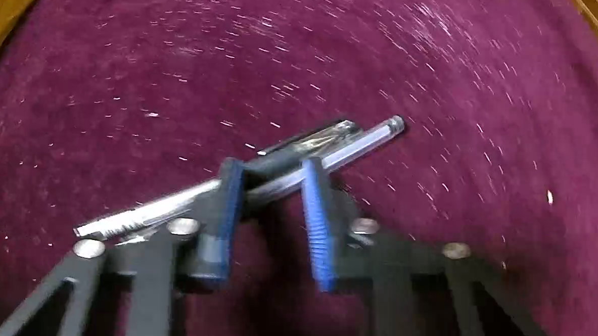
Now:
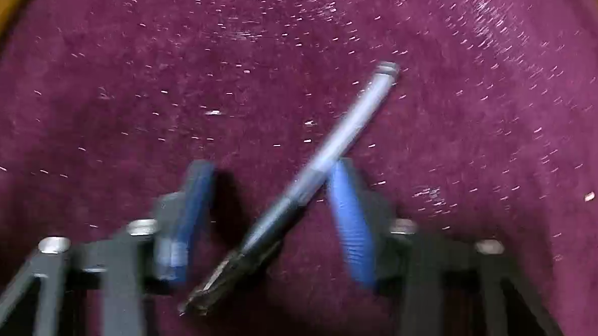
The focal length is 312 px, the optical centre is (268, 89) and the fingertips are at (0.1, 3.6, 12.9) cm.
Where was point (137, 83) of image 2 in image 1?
[97, 92]
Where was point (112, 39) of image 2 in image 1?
[83, 56]
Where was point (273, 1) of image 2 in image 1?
[216, 20]
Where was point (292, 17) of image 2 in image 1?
[230, 33]
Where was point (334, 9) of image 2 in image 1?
[269, 24]
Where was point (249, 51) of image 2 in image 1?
[189, 64]
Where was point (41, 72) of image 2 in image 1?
[25, 84]
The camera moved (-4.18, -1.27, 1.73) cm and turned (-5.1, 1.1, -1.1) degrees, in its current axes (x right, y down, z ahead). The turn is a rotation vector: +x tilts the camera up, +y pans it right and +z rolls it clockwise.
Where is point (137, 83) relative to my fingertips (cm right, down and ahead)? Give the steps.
Same point in image 1: (97, 92)
Lens distortion: too large to triangulate
Depth ≈ 15.7 cm
Right of the camera ≈ -7.1 cm
Down from the camera ≈ -0.3 cm
Offset = (right, down, depth) - fingertips = (-7.1, -0.3, 15.7) - (0.1, 3.6, 12.9) = (-7.2, -3.9, 2.8) cm
Between the fingers? no
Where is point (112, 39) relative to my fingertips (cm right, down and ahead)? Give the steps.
Same point in image 1: (83, 56)
Lens distortion: too large to triangulate
Depth ≈ 17.6 cm
Right of the camera ≈ -9.8 cm
Down from the camera ≈ -3.2 cm
Offset = (right, down, depth) - fingertips = (-9.8, -3.2, 17.6) - (0.1, 3.6, 12.9) = (-9.9, -6.8, 4.7) cm
Between the fingers? no
